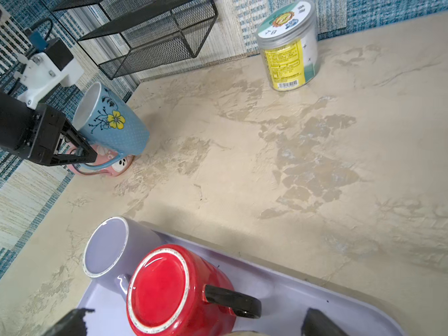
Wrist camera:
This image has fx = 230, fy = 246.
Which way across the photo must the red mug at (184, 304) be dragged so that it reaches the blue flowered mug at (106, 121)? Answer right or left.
Left.
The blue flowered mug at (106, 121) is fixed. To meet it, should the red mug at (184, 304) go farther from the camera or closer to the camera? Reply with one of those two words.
Farther.
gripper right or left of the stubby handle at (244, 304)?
Left.
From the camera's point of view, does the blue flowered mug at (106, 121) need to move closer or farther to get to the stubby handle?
Closer.
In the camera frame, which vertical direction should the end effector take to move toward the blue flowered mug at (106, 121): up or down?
Up.
